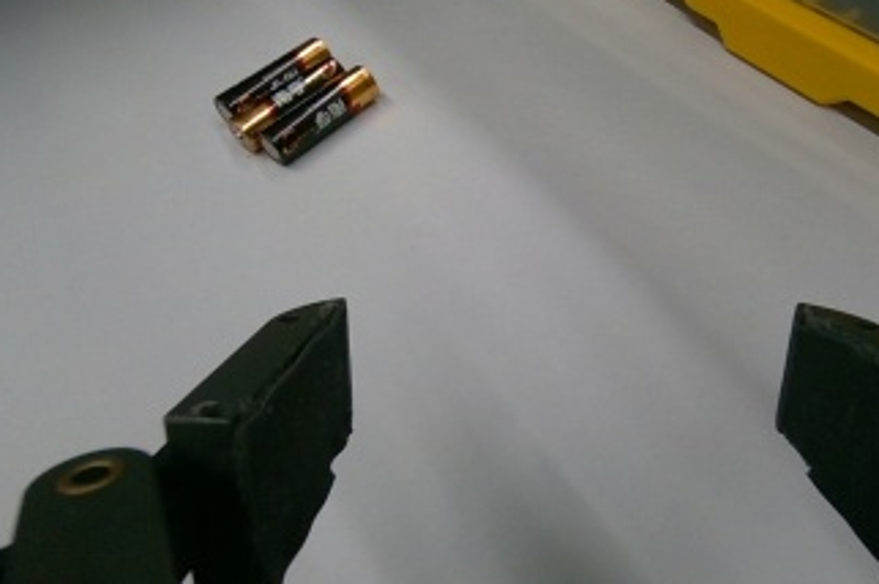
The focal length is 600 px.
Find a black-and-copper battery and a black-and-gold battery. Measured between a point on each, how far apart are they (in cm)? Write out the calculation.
Black-and-copper battery: pixel (312, 118), depth ≈ 22.3 cm
Black-and-gold battery: pixel (249, 124), depth ≈ 21.8 cm
Difference in the image plane ≈ 2.2 cm
Depth difference = 22.3 - 21.8 = 0.5 cm
Distance = sqrt(difference in the image plane^2 + depth difference^2) = sqrt(2.2^2 + 0.5^2) = 2.3 cm
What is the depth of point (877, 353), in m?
0.081
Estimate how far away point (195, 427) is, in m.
0.063
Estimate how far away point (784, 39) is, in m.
0.232
